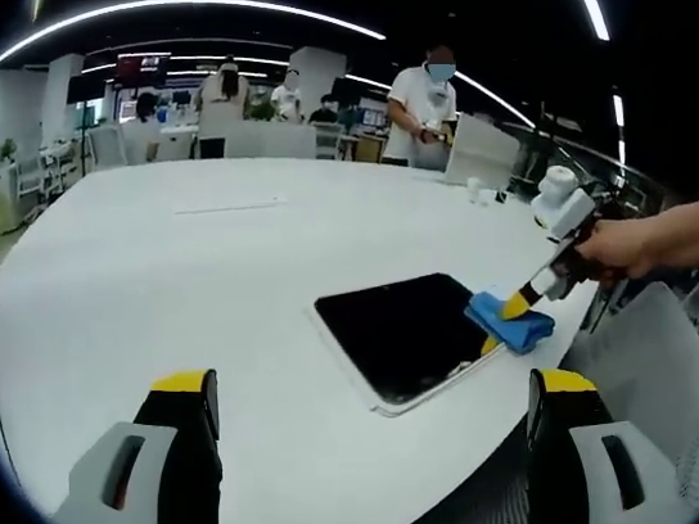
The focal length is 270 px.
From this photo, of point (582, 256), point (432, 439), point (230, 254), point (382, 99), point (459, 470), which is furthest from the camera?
point (382, 99)

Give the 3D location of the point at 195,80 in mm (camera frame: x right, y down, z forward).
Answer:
(-3102, -3577, 3832)

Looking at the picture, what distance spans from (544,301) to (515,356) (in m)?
0.211

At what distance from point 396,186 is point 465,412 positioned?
2.851 ft

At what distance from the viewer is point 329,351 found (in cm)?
26.4

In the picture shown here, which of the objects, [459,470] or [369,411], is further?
[369,411]

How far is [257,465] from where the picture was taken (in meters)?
0.147

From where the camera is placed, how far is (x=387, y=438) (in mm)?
183

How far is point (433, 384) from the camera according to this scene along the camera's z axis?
23.3cm

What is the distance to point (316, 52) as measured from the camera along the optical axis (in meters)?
3.872

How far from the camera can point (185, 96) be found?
3908 millimetres

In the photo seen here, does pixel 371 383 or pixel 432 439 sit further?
pixel 371 383

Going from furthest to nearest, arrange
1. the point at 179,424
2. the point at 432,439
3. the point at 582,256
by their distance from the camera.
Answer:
the point at 582,256 → the point at 432,439 → the point at 179,424

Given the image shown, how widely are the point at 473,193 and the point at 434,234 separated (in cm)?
55.4

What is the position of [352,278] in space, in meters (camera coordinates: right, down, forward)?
(0.005, 0.023, 0.391)

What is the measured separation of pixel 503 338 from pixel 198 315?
36.6cm

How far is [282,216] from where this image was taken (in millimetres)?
558

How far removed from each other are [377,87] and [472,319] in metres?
5.416

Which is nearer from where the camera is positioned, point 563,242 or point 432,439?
point 432,439

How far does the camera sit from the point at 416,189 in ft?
3.237

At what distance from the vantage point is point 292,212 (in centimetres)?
58.2

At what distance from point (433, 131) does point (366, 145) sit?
264.1 centimetres

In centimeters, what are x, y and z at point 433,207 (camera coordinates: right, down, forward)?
(26.0, -17.1, 80.8)
